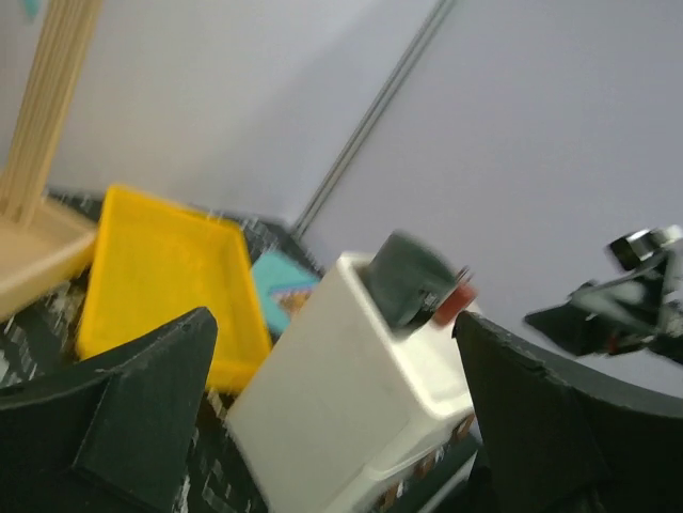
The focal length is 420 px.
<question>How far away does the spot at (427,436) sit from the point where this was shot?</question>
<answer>39.1 centimetres</answer>
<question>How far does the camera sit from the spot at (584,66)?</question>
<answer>80.5 centimetres</answer>
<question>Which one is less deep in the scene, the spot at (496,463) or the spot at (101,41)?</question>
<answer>The spot at (496,463)</answer>
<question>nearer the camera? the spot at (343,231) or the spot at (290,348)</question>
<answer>The spot at (290,348)</answer>
